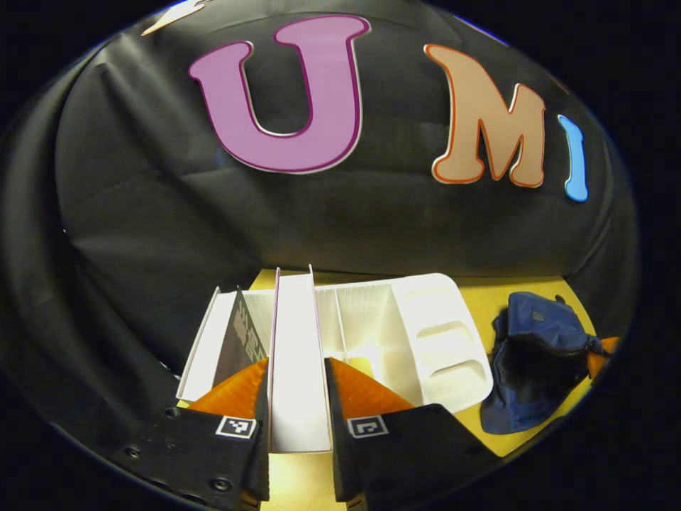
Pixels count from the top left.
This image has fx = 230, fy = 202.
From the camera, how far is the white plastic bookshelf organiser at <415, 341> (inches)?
Roughly 9.6 inches.
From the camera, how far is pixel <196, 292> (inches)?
Roughly 17.5 inches.
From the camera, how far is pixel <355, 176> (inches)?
Roughly 13.1 inches.
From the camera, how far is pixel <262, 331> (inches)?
Roughly 11.7 inches.
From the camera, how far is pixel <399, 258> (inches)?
Roughly 18.6 inches.
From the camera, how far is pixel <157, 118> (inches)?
Roughly 8.4 inches.
